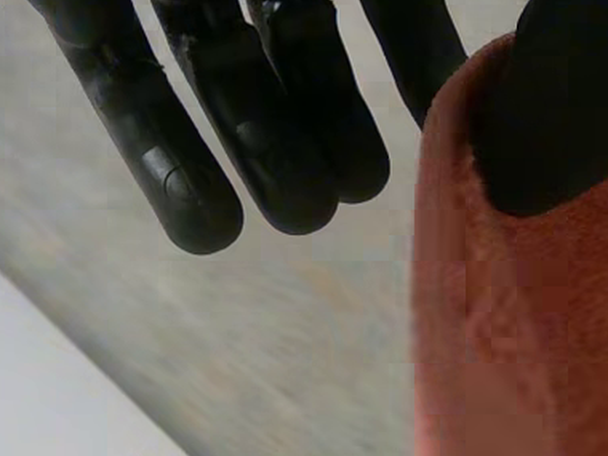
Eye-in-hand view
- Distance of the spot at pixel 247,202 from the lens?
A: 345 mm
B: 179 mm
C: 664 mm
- C
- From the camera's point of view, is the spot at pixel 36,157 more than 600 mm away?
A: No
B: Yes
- B
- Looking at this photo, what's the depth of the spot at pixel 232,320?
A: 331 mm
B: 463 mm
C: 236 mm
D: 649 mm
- D
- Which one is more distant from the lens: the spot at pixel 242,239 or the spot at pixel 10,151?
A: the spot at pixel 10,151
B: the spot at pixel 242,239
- A
